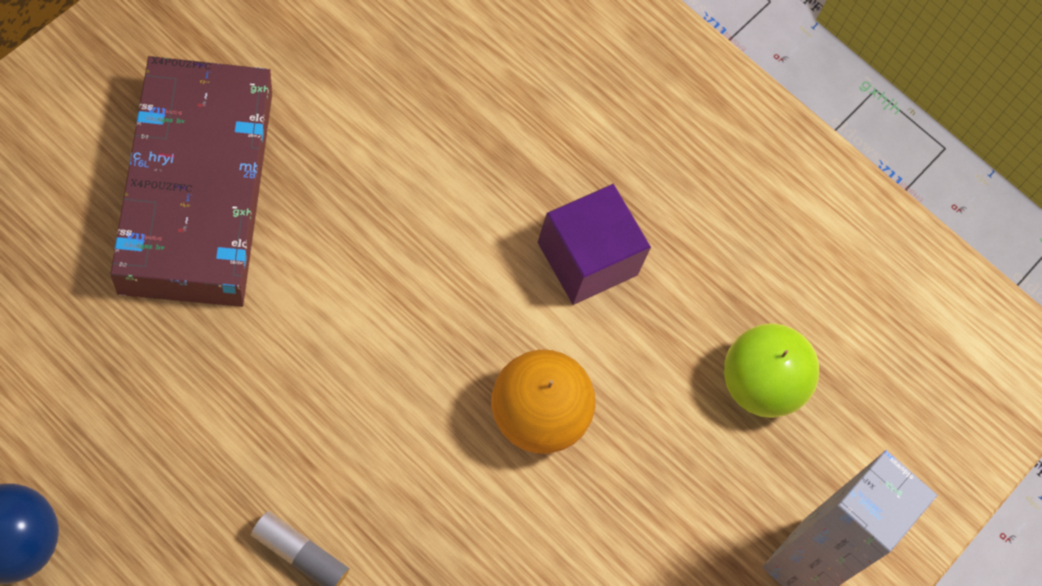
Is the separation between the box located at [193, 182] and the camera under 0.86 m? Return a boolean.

False

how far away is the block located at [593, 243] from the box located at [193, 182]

0.297 m or so.

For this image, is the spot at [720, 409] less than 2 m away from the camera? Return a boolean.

True

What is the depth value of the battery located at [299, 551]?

1.067 m.

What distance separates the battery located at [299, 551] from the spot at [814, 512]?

Around 0.361 m.

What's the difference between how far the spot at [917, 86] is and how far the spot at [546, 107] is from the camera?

About 1.058 m further away.

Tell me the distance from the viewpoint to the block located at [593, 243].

Around 1.138 m.

